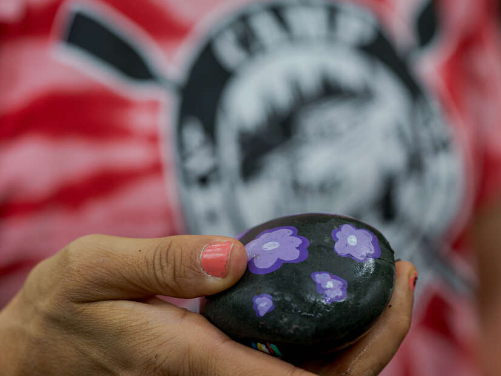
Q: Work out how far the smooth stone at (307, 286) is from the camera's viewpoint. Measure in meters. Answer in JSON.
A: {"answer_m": 0.335}
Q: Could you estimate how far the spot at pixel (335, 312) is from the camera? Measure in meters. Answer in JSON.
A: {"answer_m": 0.330}
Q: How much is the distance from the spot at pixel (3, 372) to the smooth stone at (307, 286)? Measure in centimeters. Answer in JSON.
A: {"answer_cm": 10.3}
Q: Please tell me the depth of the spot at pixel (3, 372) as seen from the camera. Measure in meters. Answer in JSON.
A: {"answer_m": 0.332}
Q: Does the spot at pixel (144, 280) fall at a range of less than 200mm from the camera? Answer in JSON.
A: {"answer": false}
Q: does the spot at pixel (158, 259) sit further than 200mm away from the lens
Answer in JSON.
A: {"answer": true}
